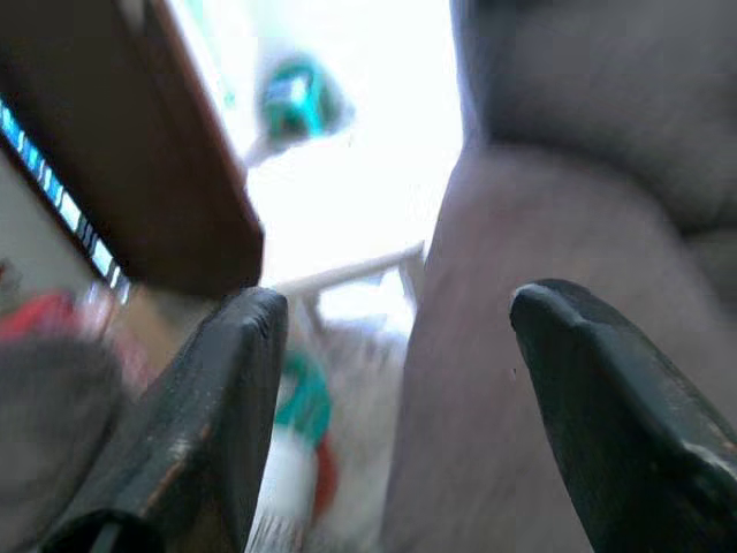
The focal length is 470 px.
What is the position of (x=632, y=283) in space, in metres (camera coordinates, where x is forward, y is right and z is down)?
(0.374, 0.211, 0.009)

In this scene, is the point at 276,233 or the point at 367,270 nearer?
the point at 367,270

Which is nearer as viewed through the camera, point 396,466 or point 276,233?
point 396,466

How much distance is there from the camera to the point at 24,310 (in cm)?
83.7

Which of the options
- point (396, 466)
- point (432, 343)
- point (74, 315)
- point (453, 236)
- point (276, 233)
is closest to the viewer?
point (396, 466)

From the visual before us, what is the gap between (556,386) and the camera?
85 millimetres

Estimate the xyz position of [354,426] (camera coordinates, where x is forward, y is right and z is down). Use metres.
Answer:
(0.994, -0.034, 0.326)

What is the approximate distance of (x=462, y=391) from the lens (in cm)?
30.7

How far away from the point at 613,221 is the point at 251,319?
1.551 feet

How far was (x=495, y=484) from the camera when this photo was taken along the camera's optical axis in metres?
0.248

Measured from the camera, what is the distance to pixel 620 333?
72mm

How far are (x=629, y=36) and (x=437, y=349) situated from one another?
45.0 cm

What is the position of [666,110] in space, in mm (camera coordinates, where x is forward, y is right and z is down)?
(542, 345, -190)

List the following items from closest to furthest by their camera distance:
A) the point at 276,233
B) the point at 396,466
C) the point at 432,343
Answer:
the point at 396,466 < the point at 432,343 < the point at 276,233

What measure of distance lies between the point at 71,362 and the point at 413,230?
2.042 feet

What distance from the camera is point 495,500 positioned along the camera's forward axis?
242 mm

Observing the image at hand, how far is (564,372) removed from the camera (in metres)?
0.081

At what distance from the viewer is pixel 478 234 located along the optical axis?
48.3 cm

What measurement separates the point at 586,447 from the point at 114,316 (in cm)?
95.5

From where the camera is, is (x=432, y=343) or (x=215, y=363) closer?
(x=215, y=363)

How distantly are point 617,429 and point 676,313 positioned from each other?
35.0 cm

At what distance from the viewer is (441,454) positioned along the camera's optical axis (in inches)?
11.01

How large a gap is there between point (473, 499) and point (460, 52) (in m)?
0.585
